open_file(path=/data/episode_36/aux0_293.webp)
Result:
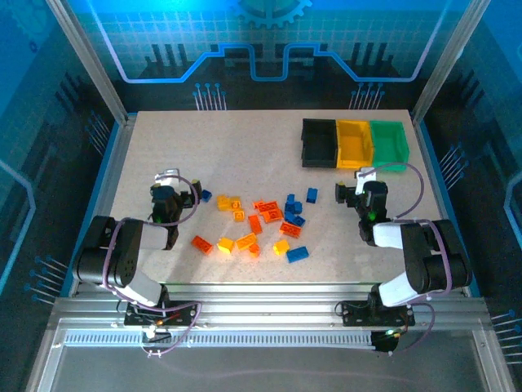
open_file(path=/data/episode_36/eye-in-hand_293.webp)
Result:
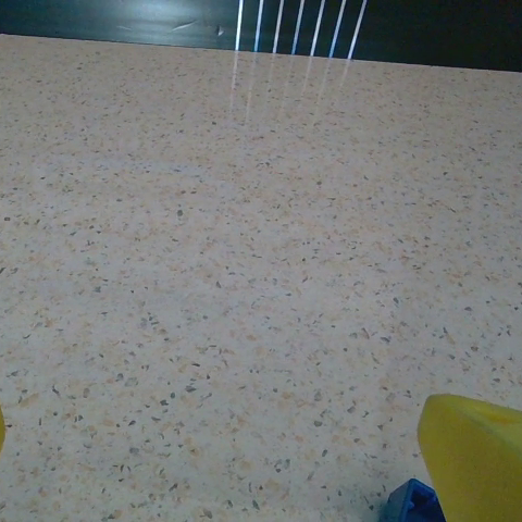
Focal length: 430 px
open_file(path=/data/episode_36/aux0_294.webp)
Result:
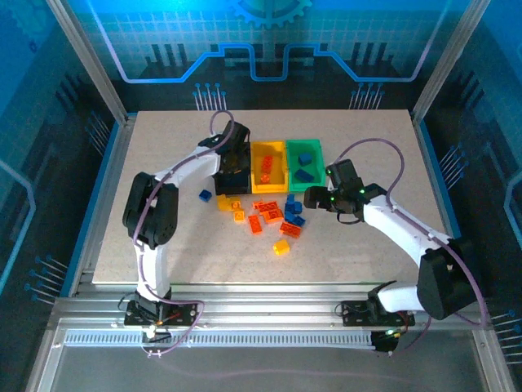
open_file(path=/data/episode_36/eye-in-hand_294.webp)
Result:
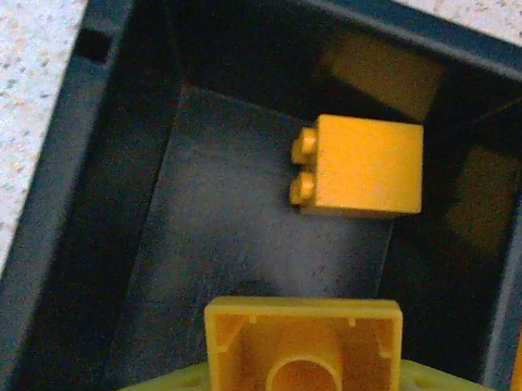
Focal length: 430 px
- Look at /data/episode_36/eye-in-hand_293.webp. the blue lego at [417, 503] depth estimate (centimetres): 13.4
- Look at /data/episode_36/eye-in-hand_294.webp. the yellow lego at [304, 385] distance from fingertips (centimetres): 1.4
